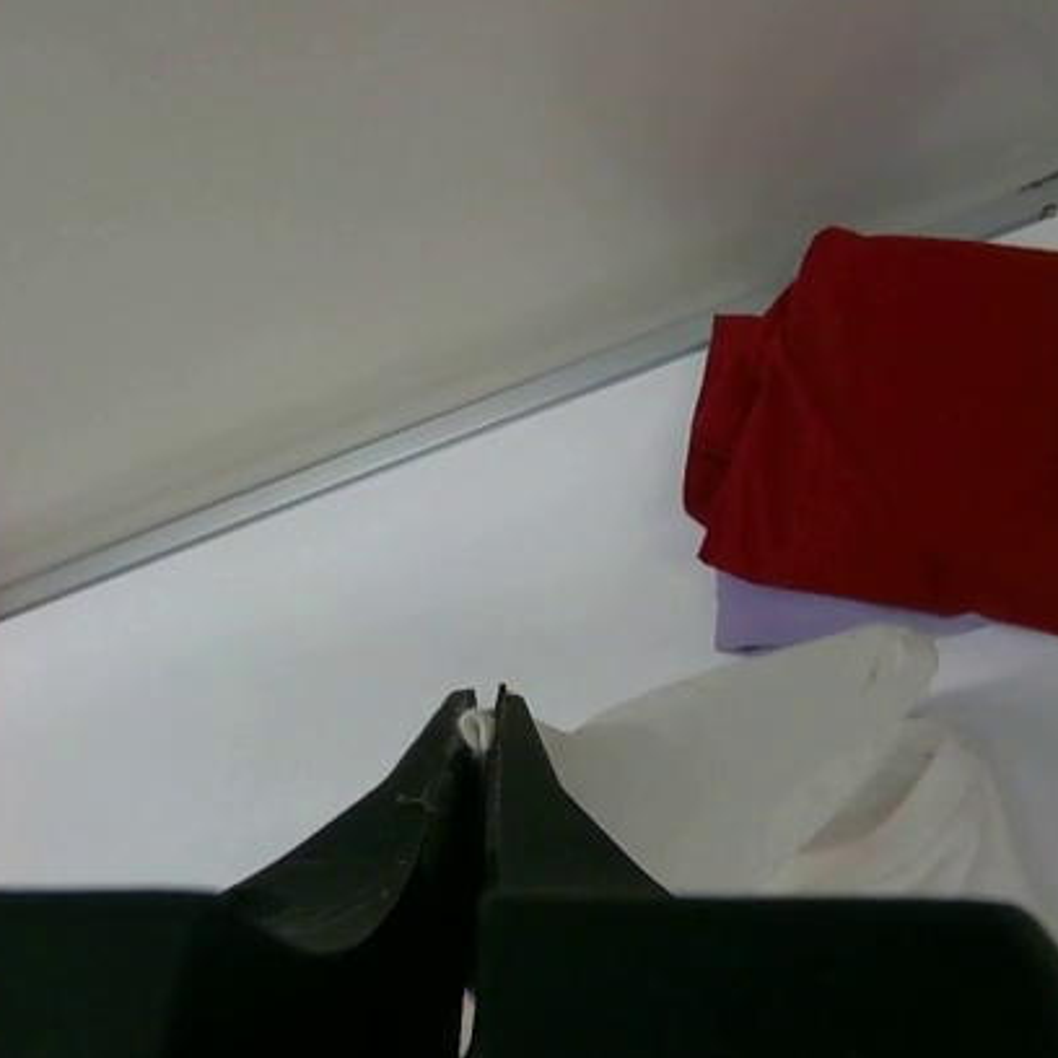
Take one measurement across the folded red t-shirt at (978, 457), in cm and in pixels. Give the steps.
True span: about 19.6 cm
Edges: (964, 624), (996, 244)
Span in the image = sqrt((996 - 964)^2 + (624 - 244)^2) = 381 px
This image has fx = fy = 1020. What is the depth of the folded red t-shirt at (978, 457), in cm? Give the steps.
Depth = focal length * true span / span in the image = 1020 * 19.6 / 381 = 52.5 cm
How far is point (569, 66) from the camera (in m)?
0.489
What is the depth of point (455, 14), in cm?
45.3
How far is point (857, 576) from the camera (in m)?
0.504
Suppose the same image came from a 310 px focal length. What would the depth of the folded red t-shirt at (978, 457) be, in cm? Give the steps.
Depth = focal length * true span / span in the image = 310 * 19.6 / 381 = 15.9 cm
